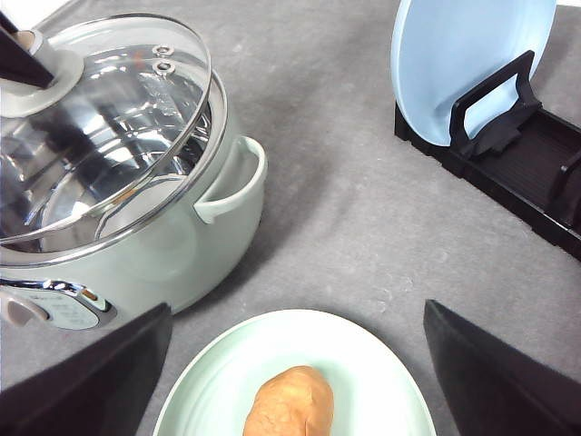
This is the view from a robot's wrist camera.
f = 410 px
Query: i need the depth for the point at x=93, y=40
Answer in centimetres. Roughly is fine. Spell it out.
Result: thirty-seven centimetres
Query: Tell me the distance from the viewpoint to the point at x=369, y=74. Answer in centimetres. Roughly is fine. Spell it out.
Result: fifty-three centimetres
Query: Going by depth from the camera, is the point at x=566, y=268 the nearer one relative to the point at x=142, y=370?
Result: no
Query: distance camera the point at x=133, y=301
Answer in centimetres. Roughly is fine. Spell it out.
Result: thirty-two centimetres
Query: From where the camera sits, does the point at x=383, y=45 lie nearer than the point at x=42, y=341?
Result: no
